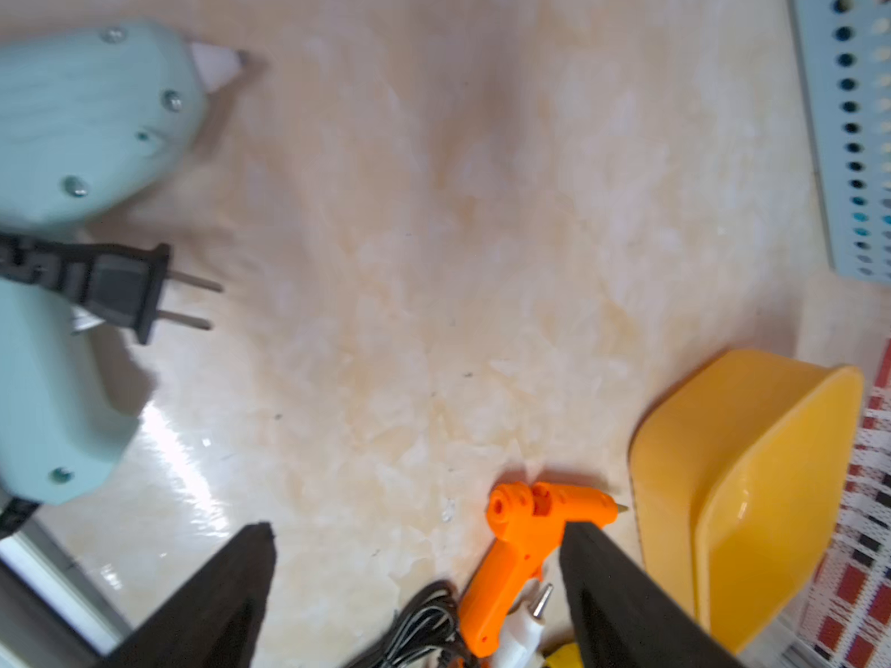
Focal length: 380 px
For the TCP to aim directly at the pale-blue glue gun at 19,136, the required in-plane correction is 3.9 inches to the left and 3.3 inches up.
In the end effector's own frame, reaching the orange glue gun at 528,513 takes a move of 2.7 inches to the right, 4.2 inches down and 3.7 inches forward.
